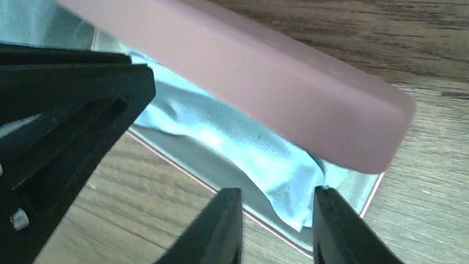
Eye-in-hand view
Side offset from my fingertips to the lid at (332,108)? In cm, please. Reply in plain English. Close to 1.0 cm to the right.
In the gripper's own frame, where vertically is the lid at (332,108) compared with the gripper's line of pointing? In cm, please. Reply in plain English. 3.9 cm up in the tool frame.
